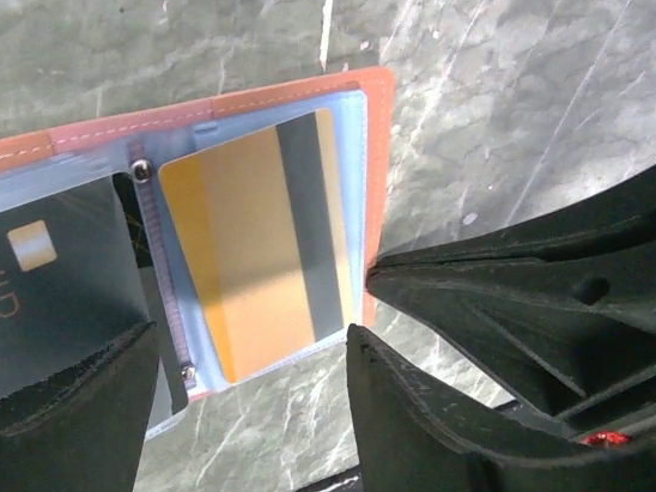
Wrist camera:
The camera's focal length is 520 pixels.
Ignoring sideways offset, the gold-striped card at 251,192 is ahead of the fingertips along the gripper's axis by 0.035 m.
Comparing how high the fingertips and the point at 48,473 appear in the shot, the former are higher.
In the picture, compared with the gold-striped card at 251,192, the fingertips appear lower.
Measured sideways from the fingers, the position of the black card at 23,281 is 0.051 m left.
